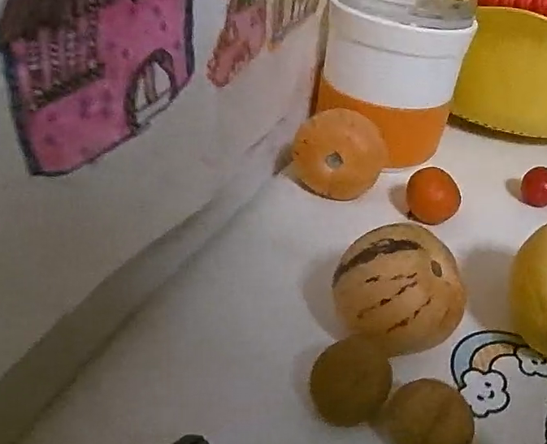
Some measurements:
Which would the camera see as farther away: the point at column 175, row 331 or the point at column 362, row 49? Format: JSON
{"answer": "point at column 362, row 49"}
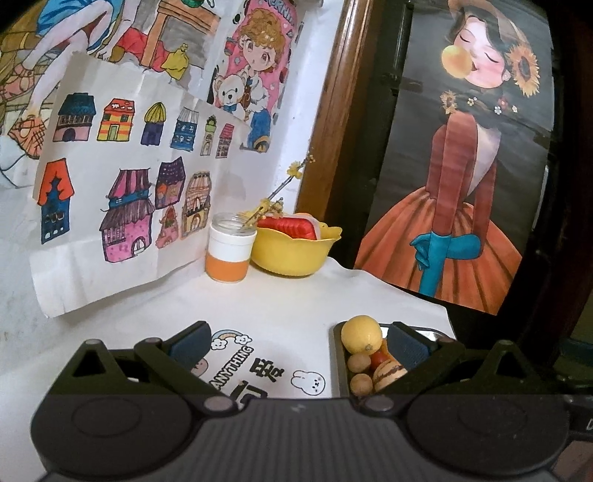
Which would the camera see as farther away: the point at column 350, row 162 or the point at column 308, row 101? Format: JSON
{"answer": "point at column 350, row 162"}
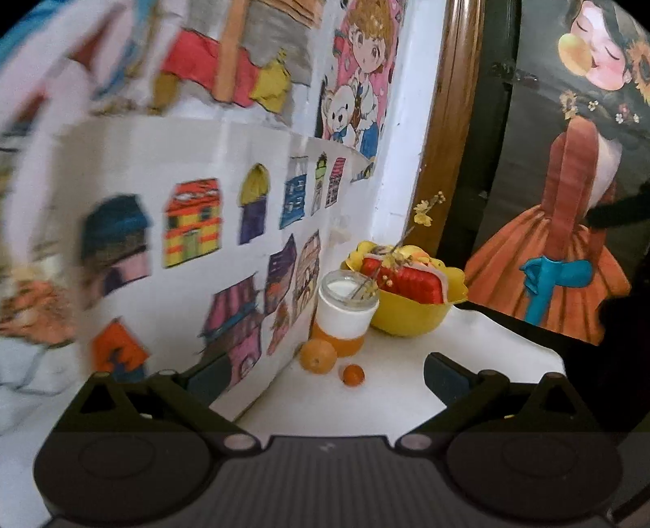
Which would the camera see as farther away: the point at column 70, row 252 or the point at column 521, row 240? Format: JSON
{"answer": "point at column 521, row 240"}
